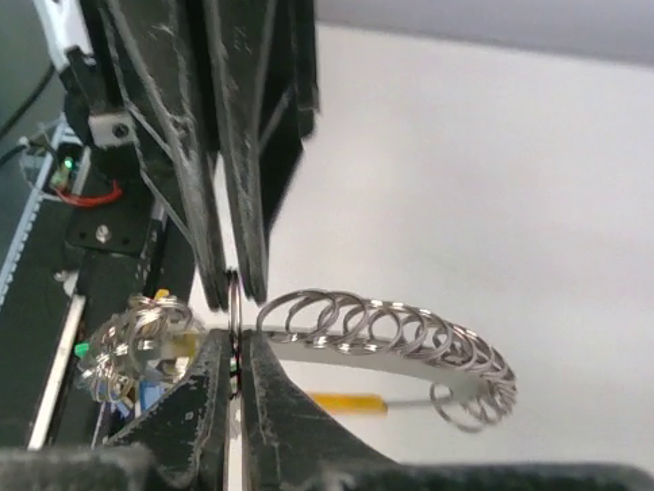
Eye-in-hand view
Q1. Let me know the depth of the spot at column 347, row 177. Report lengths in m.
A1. About 0.59 m from the camera.

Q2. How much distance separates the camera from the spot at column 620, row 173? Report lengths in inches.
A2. The depth is 26 in.

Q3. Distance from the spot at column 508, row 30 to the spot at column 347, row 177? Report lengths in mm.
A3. Best guess: 351 mm.

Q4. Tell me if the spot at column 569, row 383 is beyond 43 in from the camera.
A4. no

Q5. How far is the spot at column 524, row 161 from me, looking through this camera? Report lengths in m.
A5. Close to 0.64 m.

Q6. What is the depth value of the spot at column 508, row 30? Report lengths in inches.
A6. Somewhere near 31 in.

